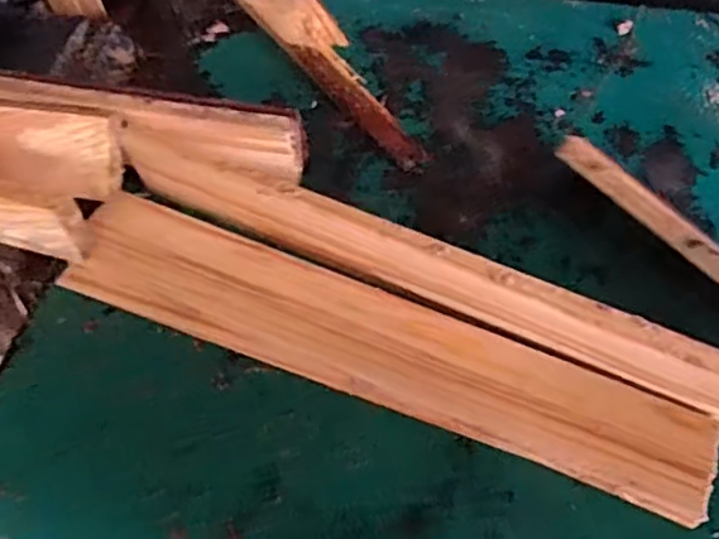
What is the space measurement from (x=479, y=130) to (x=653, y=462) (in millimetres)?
342

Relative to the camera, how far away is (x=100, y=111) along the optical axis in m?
0.600

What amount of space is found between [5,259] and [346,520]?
37.7 centimetres

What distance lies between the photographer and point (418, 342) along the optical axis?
0.541 metres

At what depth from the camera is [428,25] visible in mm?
764

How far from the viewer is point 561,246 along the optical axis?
608 millimetres

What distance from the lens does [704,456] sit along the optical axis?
0.482m

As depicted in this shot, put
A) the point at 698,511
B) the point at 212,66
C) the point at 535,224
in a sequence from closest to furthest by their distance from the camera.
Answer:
the point at 698,511 < the point at 535,224 < the point at 212,66

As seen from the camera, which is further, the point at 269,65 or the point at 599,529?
the point at 269,65

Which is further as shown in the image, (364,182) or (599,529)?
(364,182)

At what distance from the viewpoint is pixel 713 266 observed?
21.07 inches

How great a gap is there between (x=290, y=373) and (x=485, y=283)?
0.164 m

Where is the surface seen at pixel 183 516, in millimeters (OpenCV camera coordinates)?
(-119, 169, 502)

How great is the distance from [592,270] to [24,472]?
462 mm

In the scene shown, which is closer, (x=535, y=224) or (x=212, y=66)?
(x=535, y=224)

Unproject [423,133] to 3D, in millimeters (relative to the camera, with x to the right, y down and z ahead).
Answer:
(63, -132, 679)

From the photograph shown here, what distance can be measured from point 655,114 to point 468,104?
18.5 cm

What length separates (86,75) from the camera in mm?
721

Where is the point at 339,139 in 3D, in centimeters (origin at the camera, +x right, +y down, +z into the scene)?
(-1.9, -12.5, 68.0)

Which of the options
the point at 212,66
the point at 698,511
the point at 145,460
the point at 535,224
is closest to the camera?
the point at 698,511

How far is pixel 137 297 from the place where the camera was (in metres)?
0.590

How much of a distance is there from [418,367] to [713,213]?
1.003 feet

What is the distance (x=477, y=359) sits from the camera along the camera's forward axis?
0.528m
